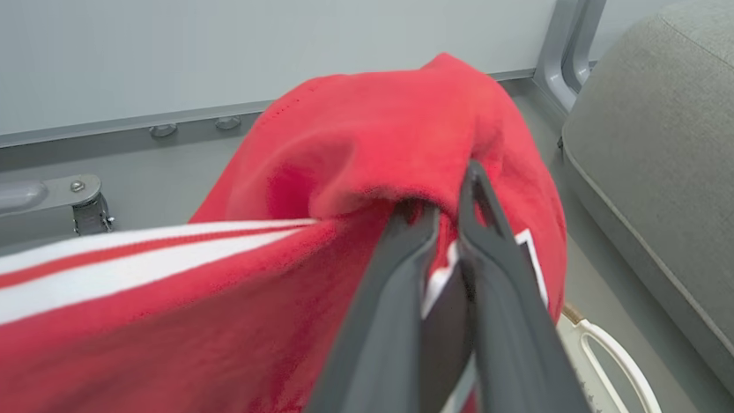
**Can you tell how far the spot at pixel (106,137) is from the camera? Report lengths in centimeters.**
Approximately 73.1 centimeters.

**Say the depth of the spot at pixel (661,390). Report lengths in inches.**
Approximately 19.0 inches.

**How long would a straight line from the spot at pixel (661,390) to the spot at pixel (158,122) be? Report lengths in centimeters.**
Approximately 75.4 centimeters.

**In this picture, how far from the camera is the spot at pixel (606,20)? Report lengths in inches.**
Approximately 28.9 inches.

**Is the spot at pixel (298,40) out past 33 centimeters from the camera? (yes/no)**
Yes.

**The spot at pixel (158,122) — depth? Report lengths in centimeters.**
Approximately 66.1 centimeters.

